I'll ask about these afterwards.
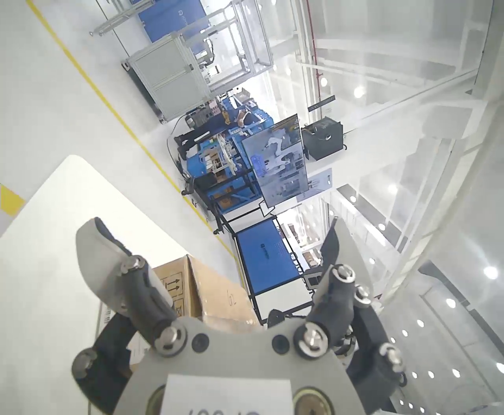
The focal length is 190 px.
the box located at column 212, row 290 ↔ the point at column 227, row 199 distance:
3.28 m
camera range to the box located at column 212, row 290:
0.32 m
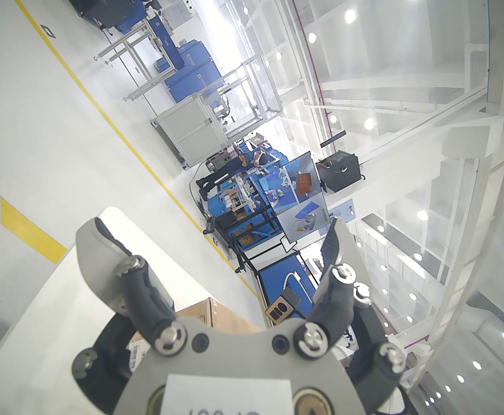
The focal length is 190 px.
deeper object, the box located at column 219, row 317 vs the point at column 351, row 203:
the point at column 351, row 203
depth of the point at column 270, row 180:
2.57 m
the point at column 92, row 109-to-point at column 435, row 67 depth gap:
2.42 m
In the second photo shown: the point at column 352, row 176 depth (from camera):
3.48 m
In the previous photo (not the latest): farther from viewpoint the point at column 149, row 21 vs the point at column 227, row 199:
the point at column 149, row 21
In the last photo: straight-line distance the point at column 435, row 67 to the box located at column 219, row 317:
7.11 m
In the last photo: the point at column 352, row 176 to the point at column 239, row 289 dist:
2.89 m
